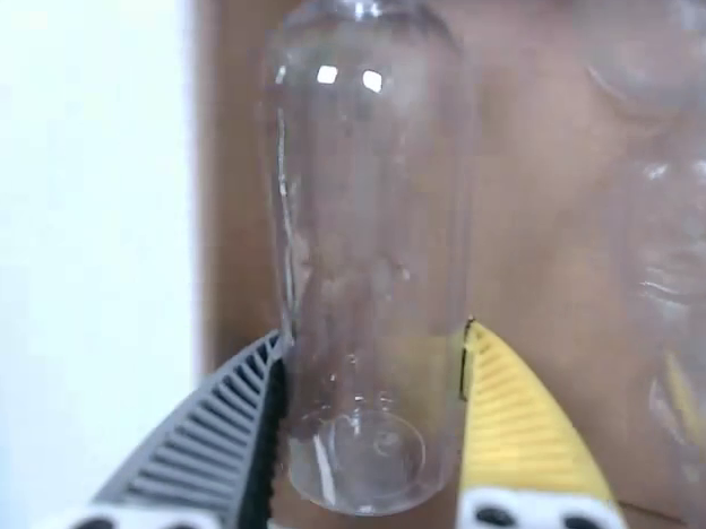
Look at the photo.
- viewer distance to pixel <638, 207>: 5 inches
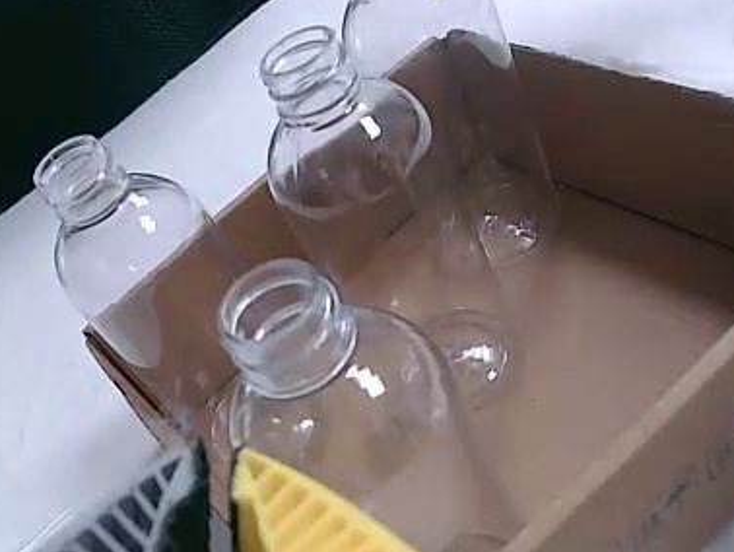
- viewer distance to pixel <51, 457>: 13 inches
